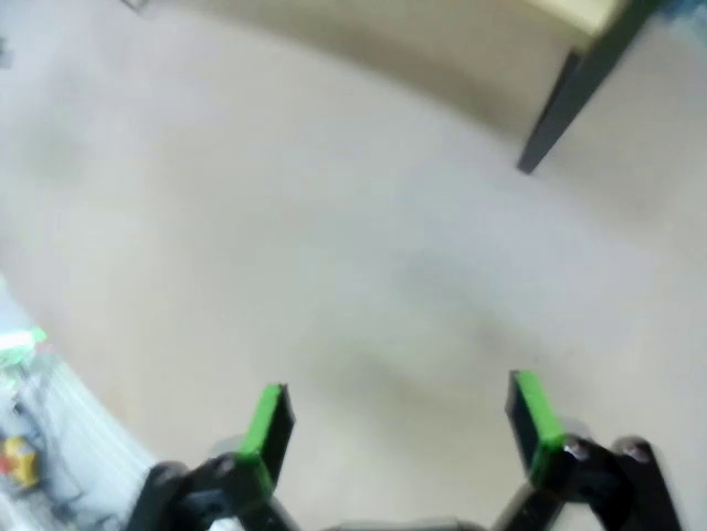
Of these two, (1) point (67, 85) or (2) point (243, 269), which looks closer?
(2) point (243, 269)

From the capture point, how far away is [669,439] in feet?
0.702

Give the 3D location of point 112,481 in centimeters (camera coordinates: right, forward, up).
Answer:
(-37.3, 50.7, -32.9)

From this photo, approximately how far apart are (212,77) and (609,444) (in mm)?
419

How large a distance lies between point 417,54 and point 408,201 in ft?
0.363

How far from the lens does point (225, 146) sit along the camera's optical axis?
0.291 metres

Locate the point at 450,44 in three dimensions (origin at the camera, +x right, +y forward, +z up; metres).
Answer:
(0.076, 0.251, 0.167)

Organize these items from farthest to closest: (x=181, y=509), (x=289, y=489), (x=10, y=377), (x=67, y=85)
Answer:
(x=10, y=377) → (x=67, y=85) → (x=289, y=489) → (x=181, y=509)

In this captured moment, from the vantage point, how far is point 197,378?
305mm

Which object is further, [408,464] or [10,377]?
[10,377]

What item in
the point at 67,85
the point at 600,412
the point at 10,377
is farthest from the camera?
the point at 10,377

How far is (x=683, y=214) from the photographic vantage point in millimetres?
214

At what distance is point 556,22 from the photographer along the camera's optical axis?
10.0cm

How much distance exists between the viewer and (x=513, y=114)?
24.4cm

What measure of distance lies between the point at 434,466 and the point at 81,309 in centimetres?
34.9

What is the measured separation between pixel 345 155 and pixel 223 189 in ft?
0.318

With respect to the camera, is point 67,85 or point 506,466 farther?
point 67,85

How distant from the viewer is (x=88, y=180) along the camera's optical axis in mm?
329

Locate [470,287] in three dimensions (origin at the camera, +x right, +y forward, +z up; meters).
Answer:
(0.081, 0.254, -0.007)

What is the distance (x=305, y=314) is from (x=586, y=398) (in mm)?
208

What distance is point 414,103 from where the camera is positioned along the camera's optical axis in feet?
0.848

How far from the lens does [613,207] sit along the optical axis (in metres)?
0.229

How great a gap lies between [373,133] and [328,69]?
64 mm
